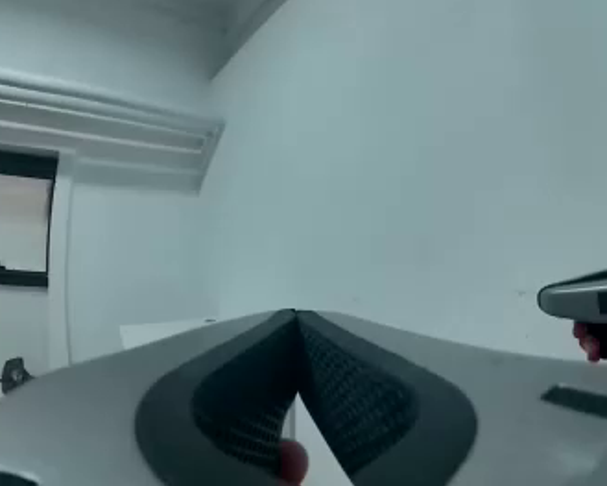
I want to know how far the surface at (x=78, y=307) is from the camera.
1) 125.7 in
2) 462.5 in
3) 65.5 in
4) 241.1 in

3

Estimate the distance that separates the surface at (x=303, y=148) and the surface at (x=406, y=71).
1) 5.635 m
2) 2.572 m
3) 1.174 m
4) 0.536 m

4

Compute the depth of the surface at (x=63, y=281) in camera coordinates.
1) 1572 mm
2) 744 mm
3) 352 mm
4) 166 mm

1

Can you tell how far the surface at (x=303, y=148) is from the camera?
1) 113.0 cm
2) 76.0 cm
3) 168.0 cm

1

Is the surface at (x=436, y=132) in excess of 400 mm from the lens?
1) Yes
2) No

1

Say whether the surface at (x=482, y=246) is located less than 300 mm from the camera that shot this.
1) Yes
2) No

2

